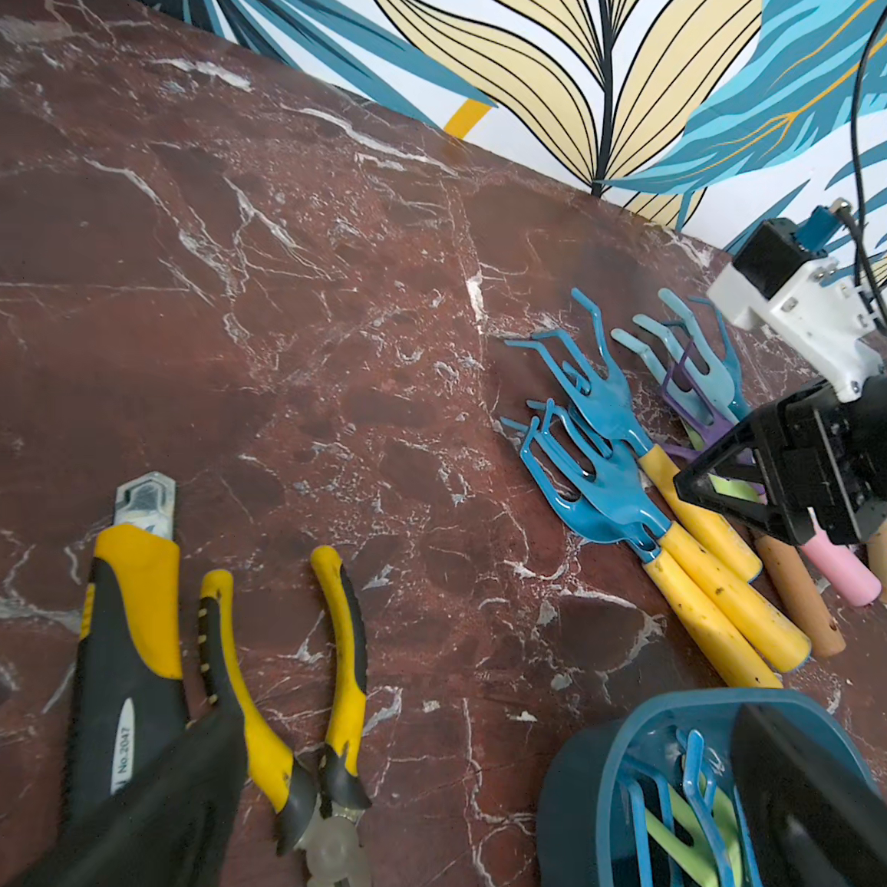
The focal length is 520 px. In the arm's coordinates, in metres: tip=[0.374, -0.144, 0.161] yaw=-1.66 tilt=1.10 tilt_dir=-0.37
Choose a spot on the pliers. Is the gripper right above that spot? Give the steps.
Pliers: at (317, 808)
Going straight down, the gripper lands at: (320, 757)
Gap right in the image ~ 0.001 m
Gap up in the image ~ -0.016 m
Image right, in the arm's axes = (cos(yaw), sin(yaw)) = (cos(-1.66), sin(-1.66)) = (-0.089, -0.996)
Image up, in the arm's axes = (-sin(yaw), cos(yaw)) = (0.996, -0.089)
Move = gap right * image right + gap up * image up = 0.001 * (-0.089, -0.996) + (-0.016) * (0.996, -0.089) = (-0.016, 0.000) m
Goal = tip + move = (0.374, -0.144) + (-0.016, 0.000) = (0.358, -0.144) m
Length of the move = sqrt((-0.016)**2 + 0.000**2) = 0.016 m
Lined up (within 0.02 m)? 0.016 < 0.02, so yes
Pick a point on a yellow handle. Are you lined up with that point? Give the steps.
Yellow handle: at (777, 638)
Going straight down, the gripper lands at: (320, 757)
Gap right in the image ~ 0.247 m
Gap up in the image ~ 0.057 m
Image right, in the arm's axes = (cos(yaw), sin(yaw)) = (cos(-1.66), sin(-1.66)) = (-0.089, -0.996)
Image up, in the arm's axes = (-sin(yaw), cos(yaw)) = (0.996, -0.089)
Move = gap right * image right + gap up * image up = 0.247 * (-0.089, -0.996) + 0.057 * (0.996, -0.089) = (0.035, -0.251) m
Goal = tip + move = (0.374, -0.144) + (0.035, -0.251) = (0.409, -0.395) m
Length of the move = sqrt(0.035**2 + (-0.251)**2) = 0.253 m
Lined up (within 0.02 m)? 0.253 >= 0.02, so no
